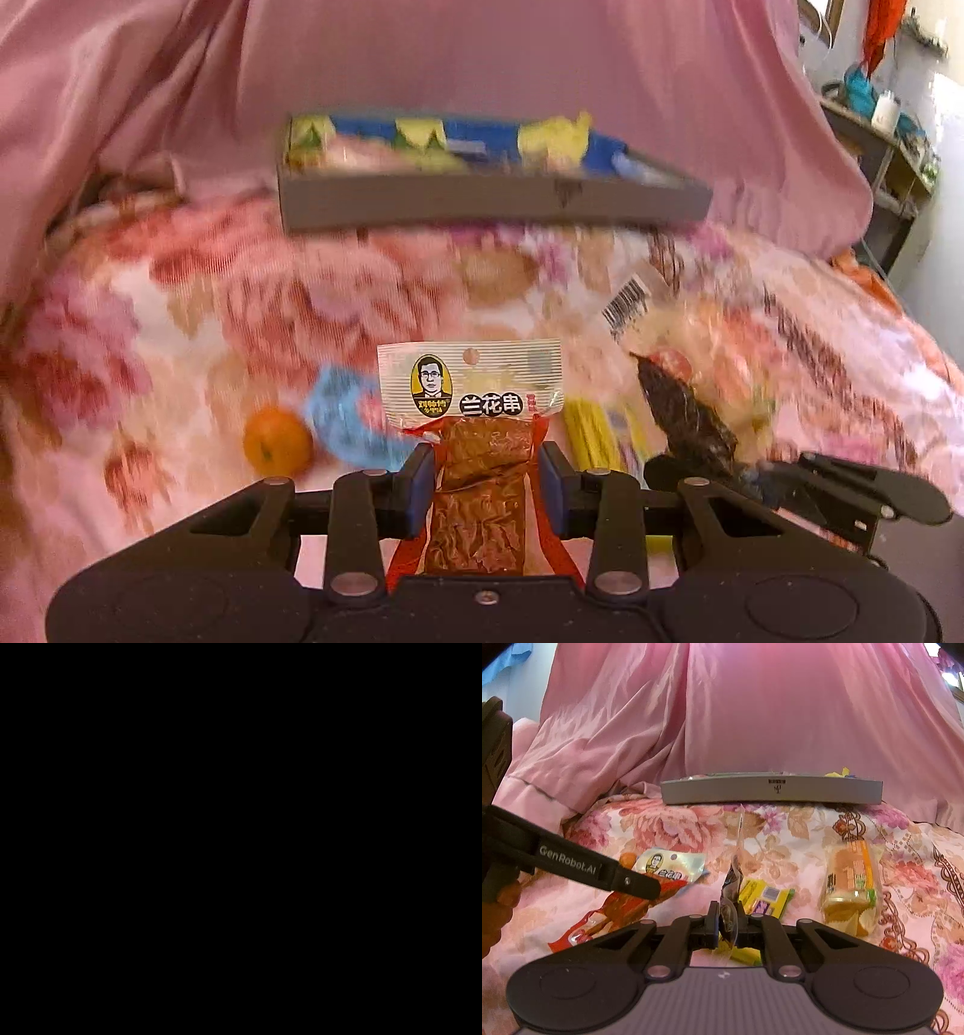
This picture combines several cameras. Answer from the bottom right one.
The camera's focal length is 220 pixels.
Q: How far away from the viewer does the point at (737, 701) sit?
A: 45.7 centimeters
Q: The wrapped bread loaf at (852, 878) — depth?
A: 17.2 centimeters
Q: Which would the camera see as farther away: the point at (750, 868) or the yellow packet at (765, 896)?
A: the point at (750, 868)
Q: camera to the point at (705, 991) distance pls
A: 4.8 centimeters
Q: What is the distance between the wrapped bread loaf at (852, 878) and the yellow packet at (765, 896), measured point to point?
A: 8.9 centimeters
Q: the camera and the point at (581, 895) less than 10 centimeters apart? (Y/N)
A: N
